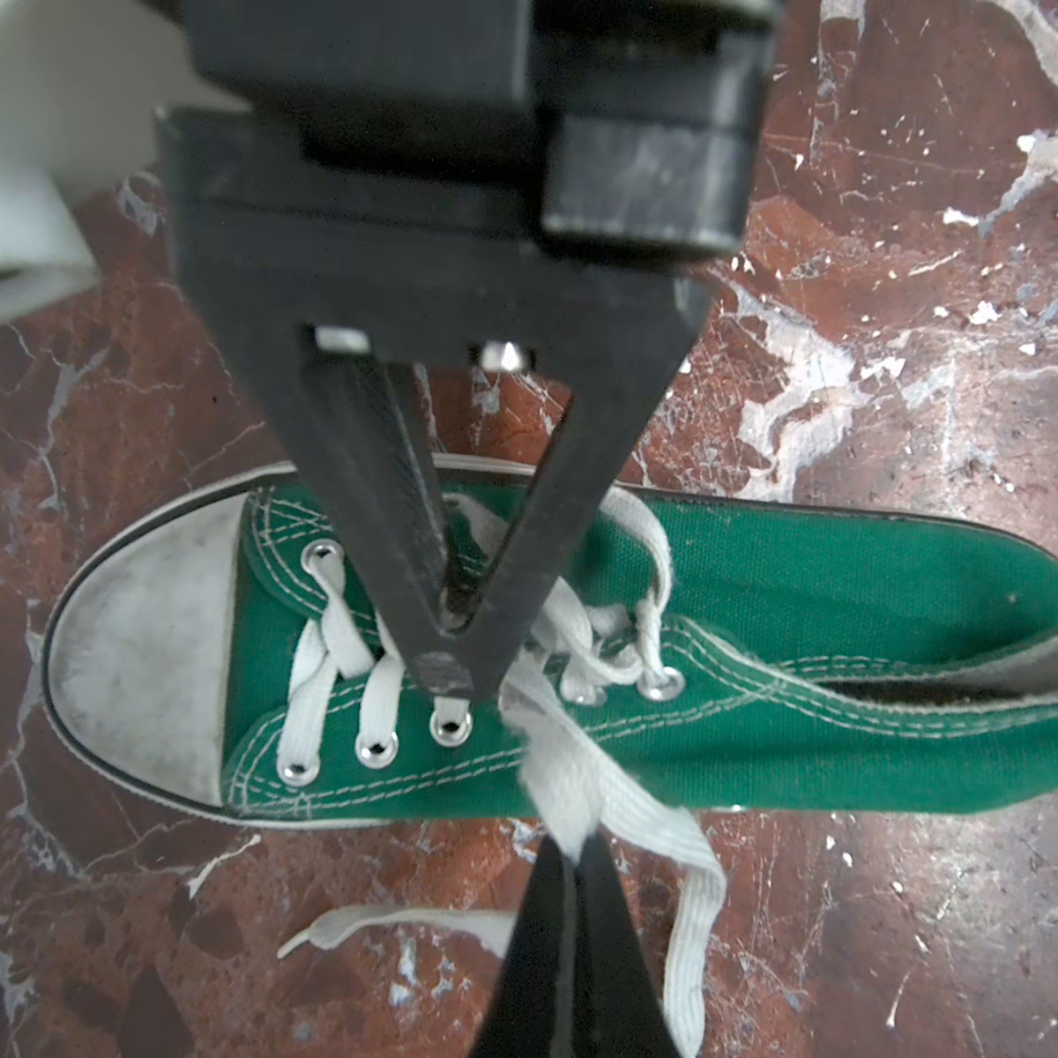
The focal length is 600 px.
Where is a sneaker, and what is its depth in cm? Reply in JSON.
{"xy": [630, 721], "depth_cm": 12.8}
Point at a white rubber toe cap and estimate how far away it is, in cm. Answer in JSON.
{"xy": [137, 648], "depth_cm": 14.1}
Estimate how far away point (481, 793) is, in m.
0.135
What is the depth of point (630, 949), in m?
0.069
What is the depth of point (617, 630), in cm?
12.5
